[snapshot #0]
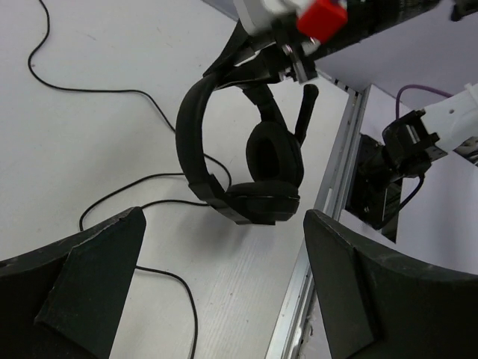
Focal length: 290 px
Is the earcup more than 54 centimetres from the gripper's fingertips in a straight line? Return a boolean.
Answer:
False
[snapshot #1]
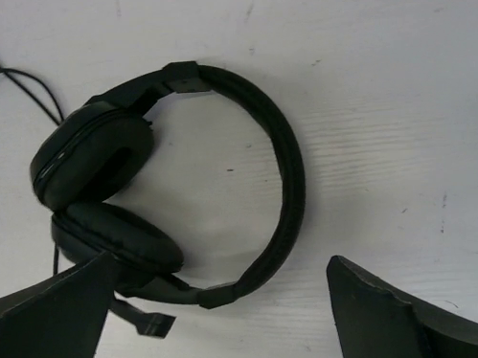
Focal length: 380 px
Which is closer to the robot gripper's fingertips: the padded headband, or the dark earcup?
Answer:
dark earcup
